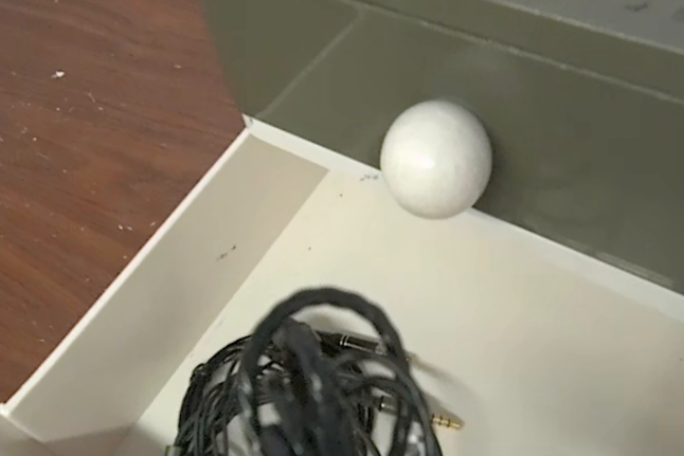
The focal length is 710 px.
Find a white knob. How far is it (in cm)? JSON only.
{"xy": [436, 144], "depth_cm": 17.4}
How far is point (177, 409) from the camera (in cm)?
27.4
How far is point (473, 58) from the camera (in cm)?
16.7
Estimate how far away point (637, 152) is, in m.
0.161
